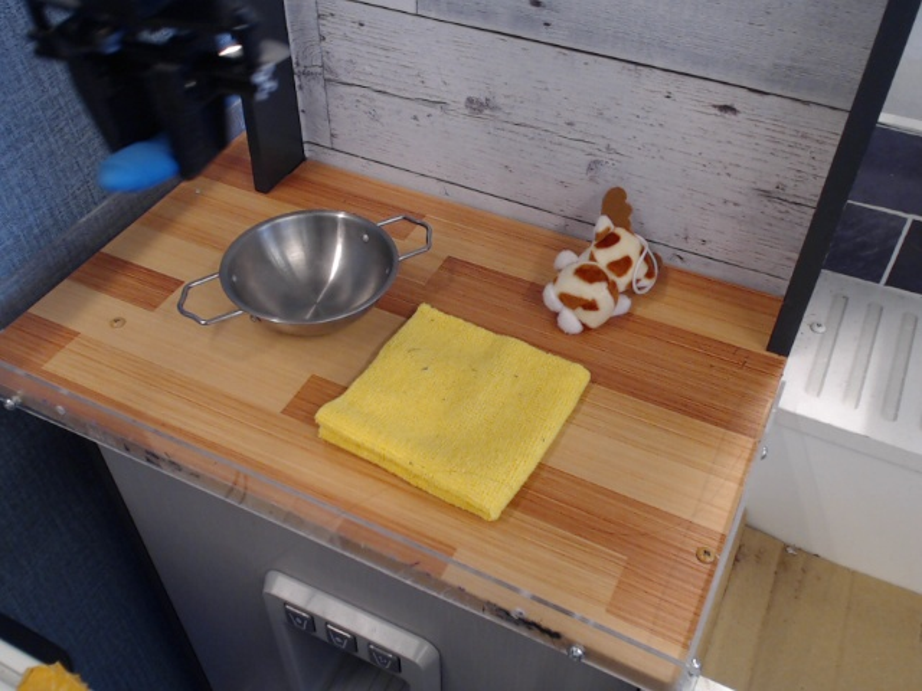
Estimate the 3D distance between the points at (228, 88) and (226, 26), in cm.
2.6
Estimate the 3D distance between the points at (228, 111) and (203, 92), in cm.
2.3
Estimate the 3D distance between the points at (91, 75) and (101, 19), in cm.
2.7
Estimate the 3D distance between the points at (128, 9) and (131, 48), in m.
0.026
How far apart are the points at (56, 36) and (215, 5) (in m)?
0.071
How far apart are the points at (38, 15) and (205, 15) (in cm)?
7.6
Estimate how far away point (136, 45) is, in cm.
33.1
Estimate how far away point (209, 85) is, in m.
0.325
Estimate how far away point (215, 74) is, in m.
0.320
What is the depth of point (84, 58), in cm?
32.4
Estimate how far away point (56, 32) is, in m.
0.338
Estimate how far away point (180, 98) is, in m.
0.322
